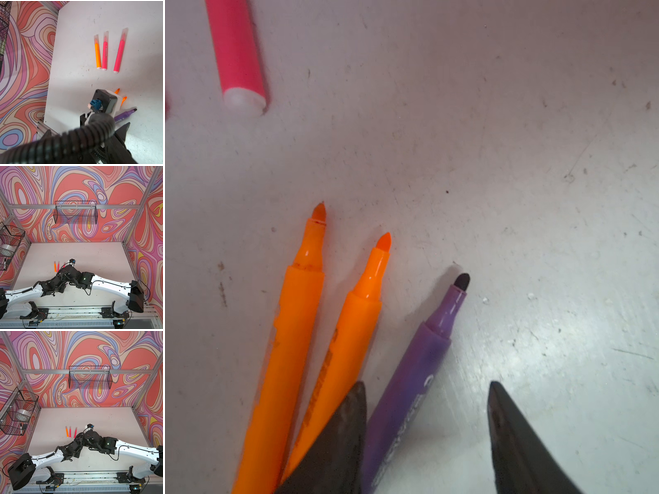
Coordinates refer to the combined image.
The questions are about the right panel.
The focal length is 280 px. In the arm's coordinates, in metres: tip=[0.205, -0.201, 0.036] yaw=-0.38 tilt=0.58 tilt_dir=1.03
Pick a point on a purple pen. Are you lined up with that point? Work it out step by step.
Purple pen: at (413, 376)
Spot straight below the gripper: (422, 384)
Offset right in the picture ~ -0.004 m
Offset up in the picture ~ 0.003 m
Picture right, in the arm's axes = (cos(yaw), sin(yaw)) = (cos(-0.38), sin(-0.38)) = (0.929, -0.371)
Picture up, in the arm's axes = (-sin(yaw), cos(yaw)) = (0.371, 0.929)
Move = offset right * picture right + offset up * picture up = -0.004 * (0.929, -0.371) + 0.003 * (0.371, 0.929) = (-0.003, 0.004) m
New position = tip + move = (0.205, -0.201) + (-0.003, 0.004) = (0.202, -0.197) m
Distance to move = sqrt((-0.003)**2 + 0.004**2) = 0.005 m
Lined up (within 0.02 m)? 0.005 < 0.02, so yes
